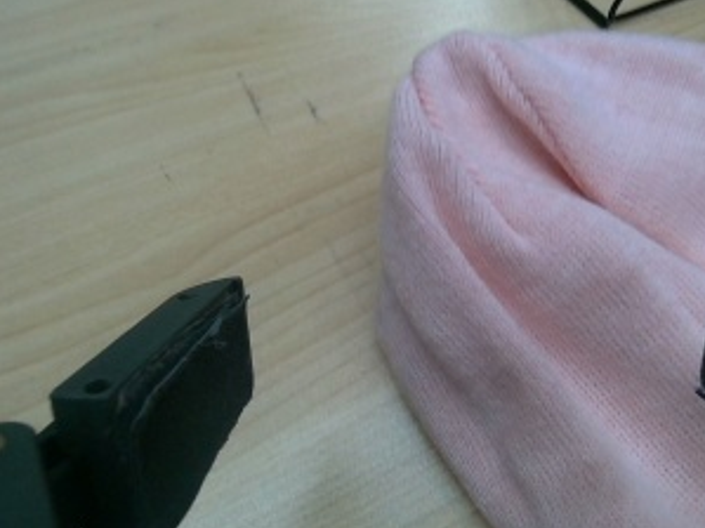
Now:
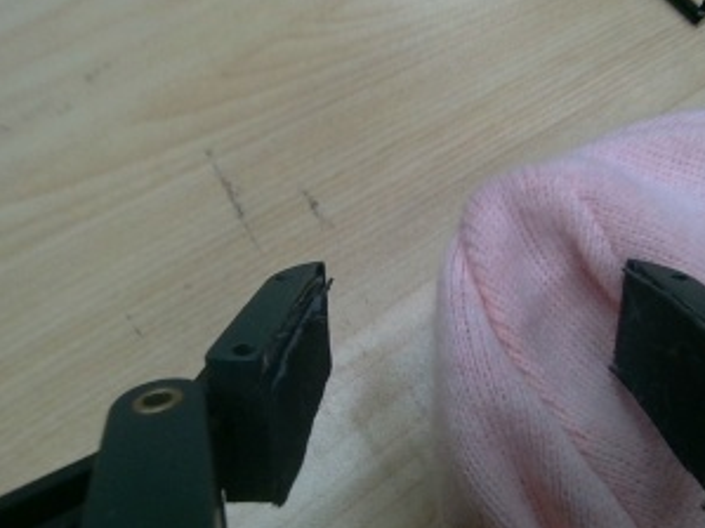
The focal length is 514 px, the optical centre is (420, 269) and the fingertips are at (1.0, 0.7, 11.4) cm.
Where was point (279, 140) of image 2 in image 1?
[294, 71]
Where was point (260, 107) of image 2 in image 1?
[283, 51]
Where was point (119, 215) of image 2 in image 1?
[165, 106]
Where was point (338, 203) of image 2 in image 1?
[332, 111]
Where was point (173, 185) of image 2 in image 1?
[210, 91]
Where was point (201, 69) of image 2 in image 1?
[242, 27]
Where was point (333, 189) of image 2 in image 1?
[329, 102]
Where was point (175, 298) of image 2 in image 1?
[199, 158]
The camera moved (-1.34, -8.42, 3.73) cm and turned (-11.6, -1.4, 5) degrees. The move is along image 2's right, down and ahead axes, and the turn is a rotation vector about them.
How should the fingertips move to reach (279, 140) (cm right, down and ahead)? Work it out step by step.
In image 1: (294, 71)
Lens distortion: small
Without the rotation = (294, 71) rotated by (11.6, 1.4, -5) degrees = (272, -46)
Shift in y = -46 − 140 = -186 px
Pixels from centre = -46 − 269 = -315 px
Depth = (focal length × move down − pixels from centre × move ahead) ÷ shift = (514 × (-8.42) − (-315) × 3.73) ÷ (-186) = (-4327.88 − (-1174.95)) ÷ (-186) = -3152.93 ÷ (-186) = 17.0 cm
Right of the camera = (x − centre x) × depth ÷ focal length = (279 − 420) × 17.0 ÷ 514 = -4.7 cm
Down from the camera = (y − centre y) × depth ÷ focal length = (140 − 269) × 17.0 ÷ 514 = -4.3 cm
Offset = (right, down, depth) − fingertips = (-4.7, -4.3, 17.0) − (1.0, 0.7, 11.4) = (-5.7, -5.0, 5.6) cm
Would closing now pinch that exact spot? no
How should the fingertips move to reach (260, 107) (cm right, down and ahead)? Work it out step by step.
In image 1: (283, 51)
Lens distortion: small
Without the rotation = (283, 51) rotated by (11.6, 1.4, -5) degrees = (256, -69)
Shift in y = -69 − 107 = -176 px
Pixels from centre = -69 − 269 = -338 px
Depth = (focal length × move down − pixels from centre × move ahead) ÷ shift = (514 × (-8.42) − (-338) × 3.73) ÷ (-176) = (-4327.88 − (-1260.74)) ÷ (-176) = -3067.14 ÷ (-176) = 17.4 cm
Right of the camera = (x − centre x) × depth ÷ focal length = (260 − 420) × 17.4 ÷ 514 = -5.4 cm
Down from the camera = (y − centre y) × depth ÷ focal length = (107 − 269) × 17.4 ÷ 514 = -5.5 cm
Offset = (right, down, depth) − fingertips = (-5.4, -5.5, 17.4) − (1.0, 0.7, 11.4) = (-6.4, -6.2, 6.0) cm
Would closing now pinch that exact spot? no
